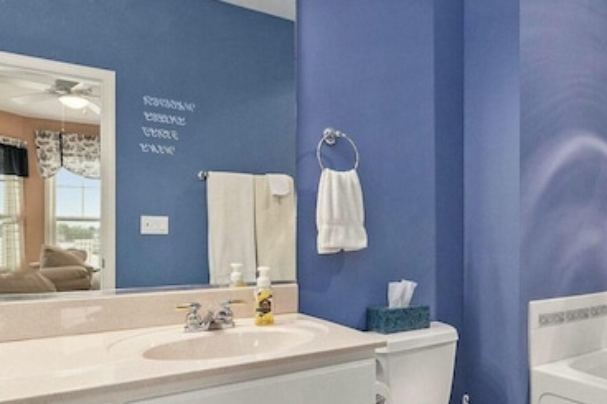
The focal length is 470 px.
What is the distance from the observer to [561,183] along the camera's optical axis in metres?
2.04

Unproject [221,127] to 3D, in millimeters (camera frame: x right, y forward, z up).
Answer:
(-262, 1730, 244)

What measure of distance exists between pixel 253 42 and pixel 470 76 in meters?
1.01

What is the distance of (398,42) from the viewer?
82.1 inches

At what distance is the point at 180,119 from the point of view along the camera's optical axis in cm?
166

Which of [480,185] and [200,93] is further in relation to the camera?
[480,185]

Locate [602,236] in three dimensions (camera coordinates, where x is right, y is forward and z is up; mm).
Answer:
(1513, 2172, -167)

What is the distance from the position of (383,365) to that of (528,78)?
135 centimetres

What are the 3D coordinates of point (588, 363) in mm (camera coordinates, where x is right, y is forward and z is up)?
(1318, 1943, -745)

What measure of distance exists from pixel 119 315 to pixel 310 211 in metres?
0.73

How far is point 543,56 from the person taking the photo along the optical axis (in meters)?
2.01

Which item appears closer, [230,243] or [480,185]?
[230,243]

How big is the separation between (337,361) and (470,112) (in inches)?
56.5

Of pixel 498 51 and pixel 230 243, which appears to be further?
pixel 498 51

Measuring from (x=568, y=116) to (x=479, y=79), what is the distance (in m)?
0.45

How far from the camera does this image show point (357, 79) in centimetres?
197

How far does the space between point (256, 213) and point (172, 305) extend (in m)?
0.42

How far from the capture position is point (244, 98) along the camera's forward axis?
69.7 inches

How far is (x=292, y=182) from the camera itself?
1.81m

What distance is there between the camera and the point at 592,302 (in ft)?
6.83

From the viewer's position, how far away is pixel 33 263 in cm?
147
